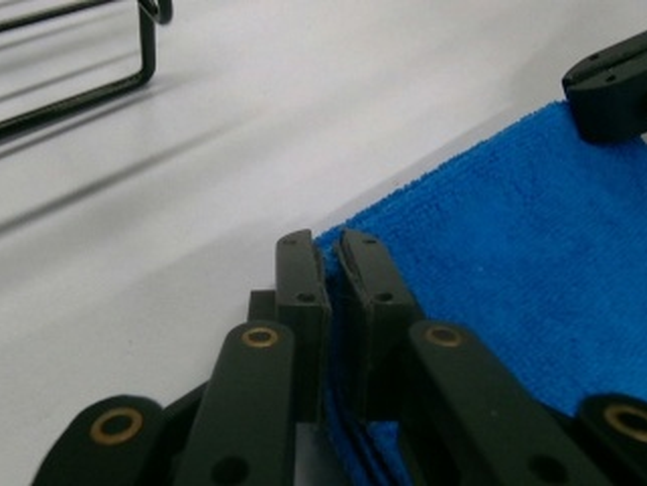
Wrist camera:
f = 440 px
- extra camera distance the spot at (484, 69) compared to the blue cloth near (538, 252): 0.060 m
- real distance the spot at (348, 203) to the blue cloth near (538, 252): 0.053 m
- camera depth of the spot at (348, 203): 0.135 m
- the spot at (389, 86) range from camera: 0.162 m
